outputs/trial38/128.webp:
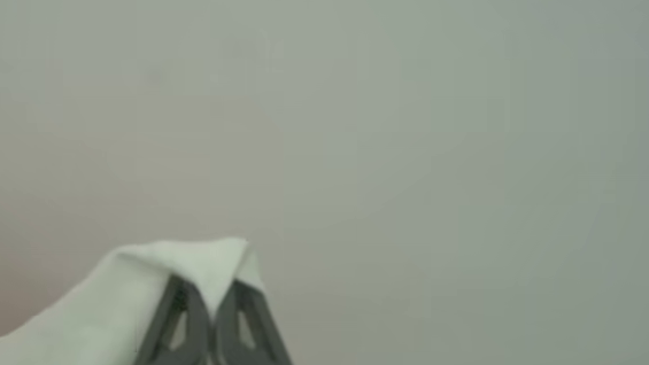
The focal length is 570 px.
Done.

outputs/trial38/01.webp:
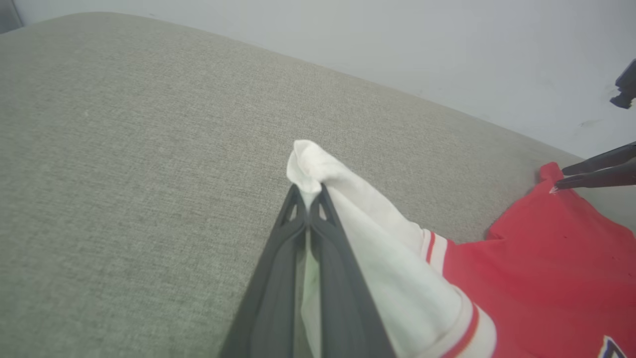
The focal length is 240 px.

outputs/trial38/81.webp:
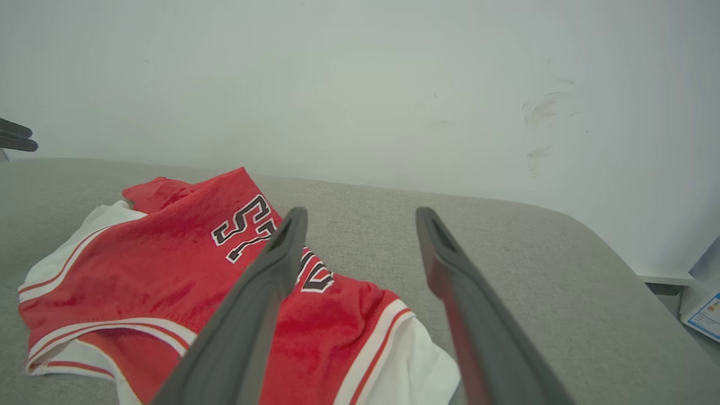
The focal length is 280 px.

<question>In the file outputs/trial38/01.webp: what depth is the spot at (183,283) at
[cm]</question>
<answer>12.5</answer>
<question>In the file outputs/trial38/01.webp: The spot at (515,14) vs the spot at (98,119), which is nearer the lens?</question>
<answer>spot at (98,119)</answer>
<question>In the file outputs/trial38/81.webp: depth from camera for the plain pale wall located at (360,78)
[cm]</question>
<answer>54.9</answer>
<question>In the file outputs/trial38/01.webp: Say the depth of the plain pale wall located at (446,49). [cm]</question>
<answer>52.7</answer>
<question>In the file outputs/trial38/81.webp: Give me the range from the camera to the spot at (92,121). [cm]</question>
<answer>67.8</answer>
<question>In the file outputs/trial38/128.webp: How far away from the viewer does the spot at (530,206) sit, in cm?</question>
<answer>30.2</answer>
